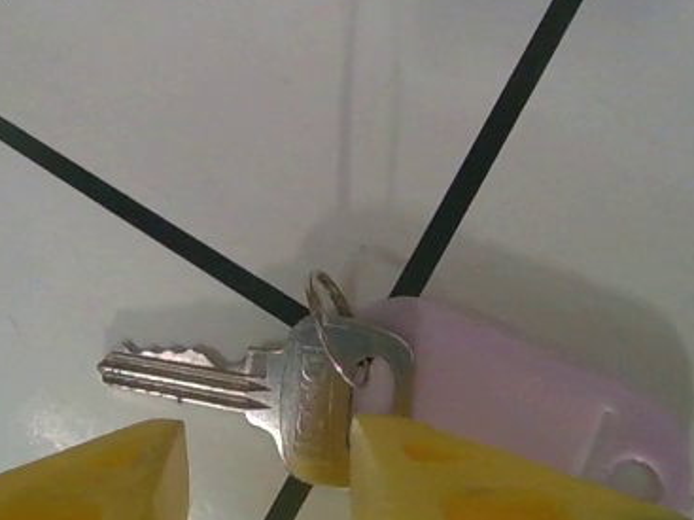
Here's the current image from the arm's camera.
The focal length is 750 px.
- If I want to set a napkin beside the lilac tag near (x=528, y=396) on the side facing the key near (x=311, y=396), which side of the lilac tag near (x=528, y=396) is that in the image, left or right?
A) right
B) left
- B
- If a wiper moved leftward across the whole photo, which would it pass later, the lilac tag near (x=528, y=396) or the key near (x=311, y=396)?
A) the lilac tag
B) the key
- B
